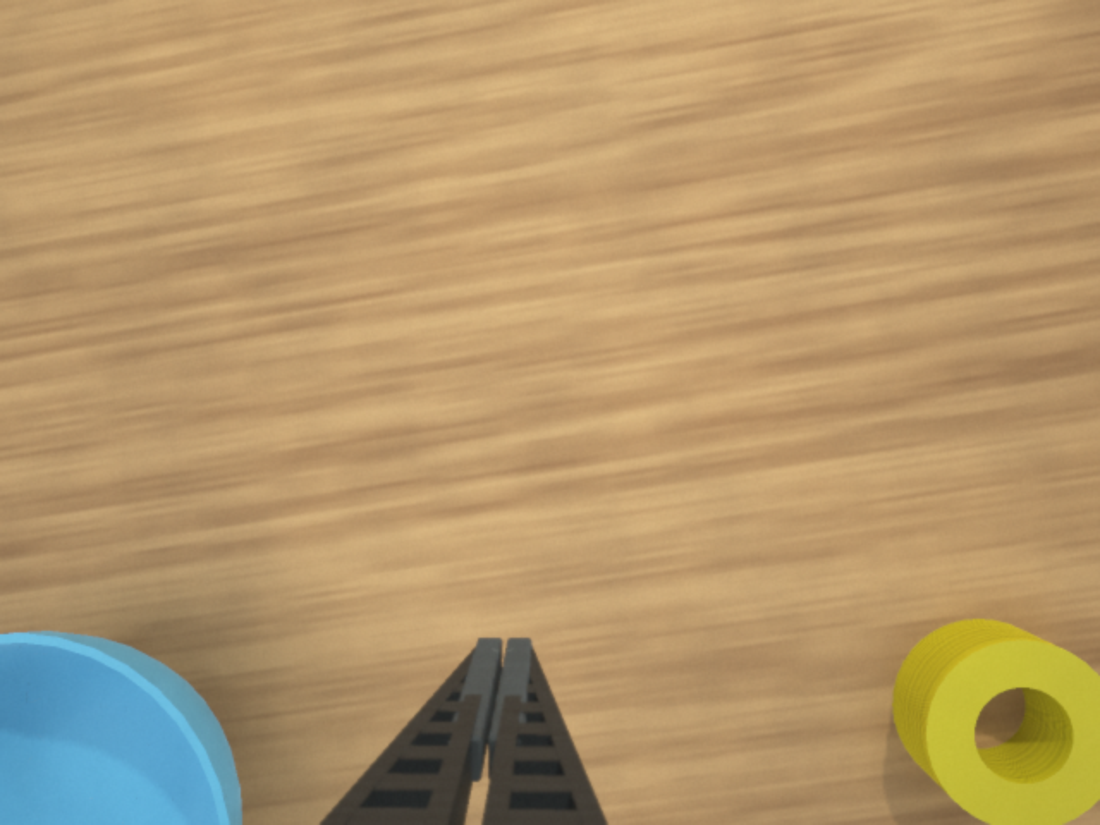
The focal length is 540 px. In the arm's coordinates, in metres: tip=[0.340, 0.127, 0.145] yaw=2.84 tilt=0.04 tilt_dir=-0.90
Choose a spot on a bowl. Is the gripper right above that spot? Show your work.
Bowl: at (107, 738)
Where the gripper would land: (530, 557)
Gap right in the image: about -0.161 m
Gap up in the image: about -0.071 m
Image right, in the arm's axes = (cos(yaw), sin(yaw)) = (cos(2.84), sin(2.84)) = (-0.955, 0.297)
Image up, in the arm's axes = (-sin(yaw), cos(yaw)) = (-0.297, -0.955)
Move = gap right * image right + gap up * image up = -0.161 * (-0.955, 0.297) + (-0.071) * (-0.297, -0.955) = (0.175, 0.020) m
Goal = tip + move = (0.340, 0.127) + (0.175, 0.020) = (0.515, 0.147) m
Distance to move = sqrt(0.175^2 + 0.020^2) = 0.176 m
Lined up (within 0.02 m)? 0.176 >= 0.02, so no
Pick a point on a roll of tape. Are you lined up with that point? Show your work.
Roll of tape: at (1040, 748)
Where the gripper would land: (530, 557)
Gap right in the image: about 0.178 m
Gap up in the image: about -0.060 m
Image right, in the arm's axes = (cos(yaw), sin(yaw)) = (cos(2.84), sin(2.84)) = (-0.955, 0.297)
Image up, in the arm's axes = (-sin(yaw), cos(yaw)) = (-0.297, -0.955)
Move = gap right * image right + gap up * image up = 0.178 * (-0.955, 0.297) + (-0.060) * (-0.297, -0.955) = (-0.152, 0.110) m
Goal = tip + move = (0.340, 0.127) + (-0.152, 0.110) = (0.188, 0.237) m
Distance to move = sqrt((-0.152)^2 + 0.110^2) = 0.188 m
Lined up (within 0.02 m)? 0.188 >= 0.02, so no
